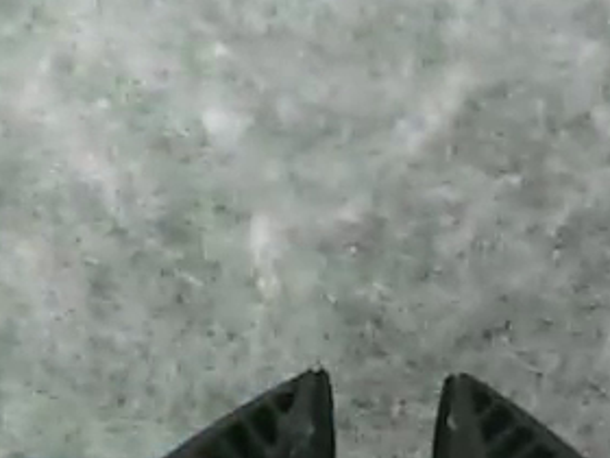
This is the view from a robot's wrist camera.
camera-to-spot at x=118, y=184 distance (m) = 0.137
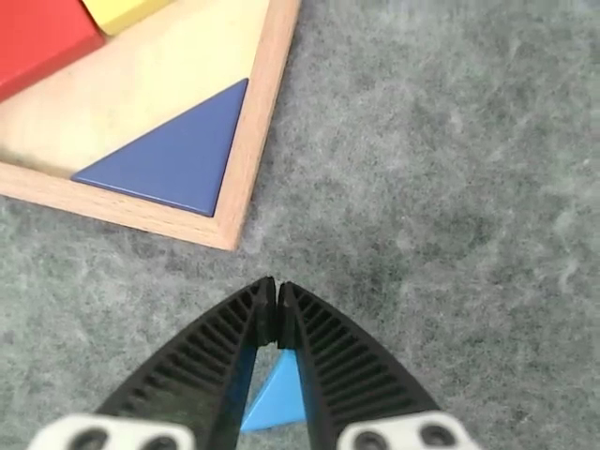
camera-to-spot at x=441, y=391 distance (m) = 0.160
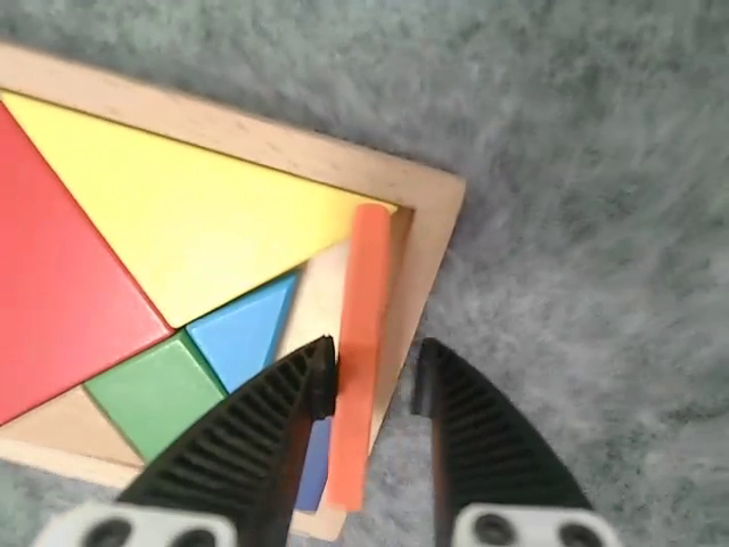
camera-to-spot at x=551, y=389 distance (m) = 0.156
